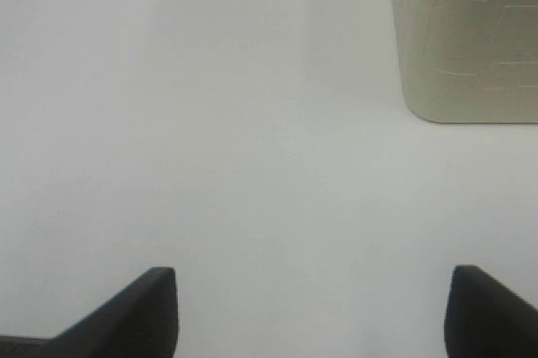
Q: How far off is the beige box at pixel <508, 44> from the hand's fingertips?
A: Approx. 271 mm
